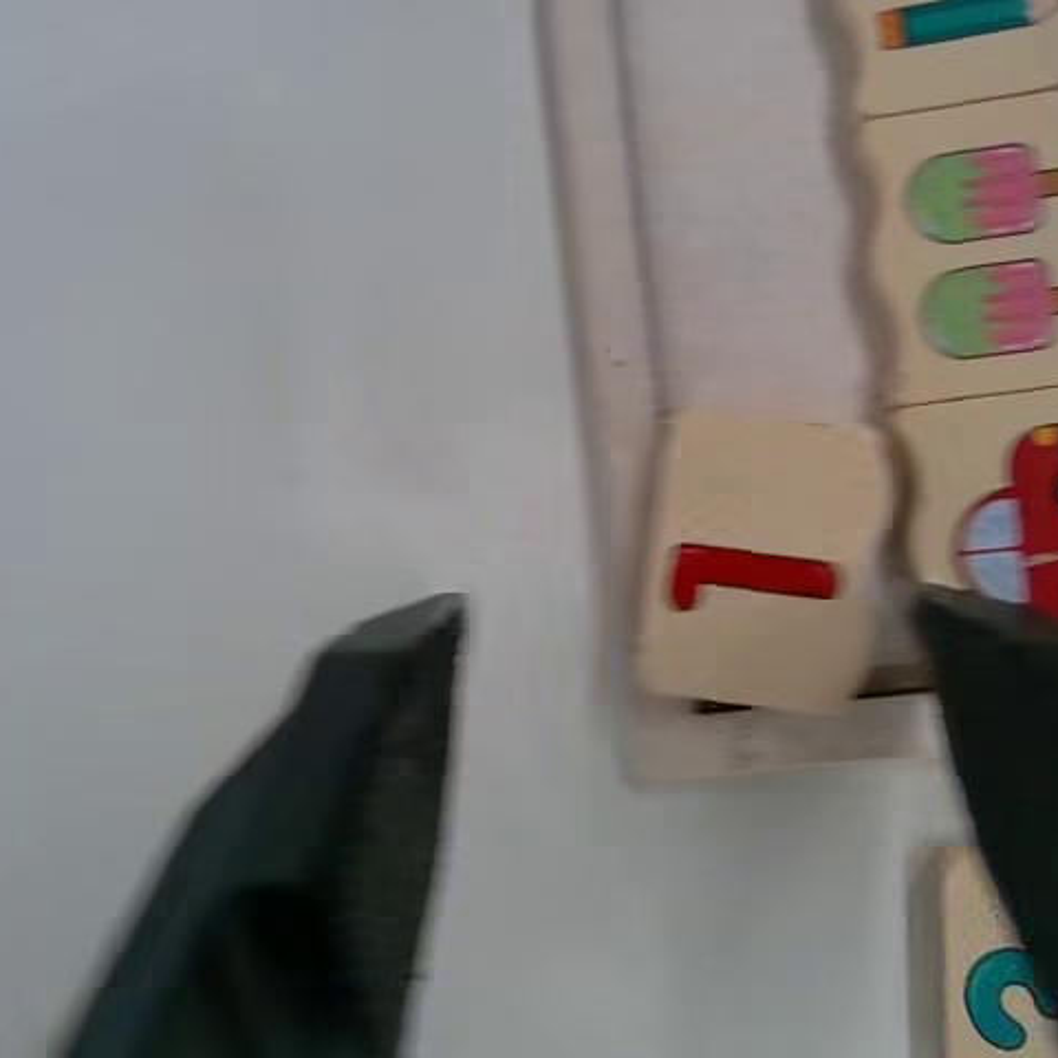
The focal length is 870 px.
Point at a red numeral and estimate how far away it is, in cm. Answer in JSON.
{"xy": [702, 563], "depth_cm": 10.9}
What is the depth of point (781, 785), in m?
0.11
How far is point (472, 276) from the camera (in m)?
0.12
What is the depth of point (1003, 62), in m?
0.10
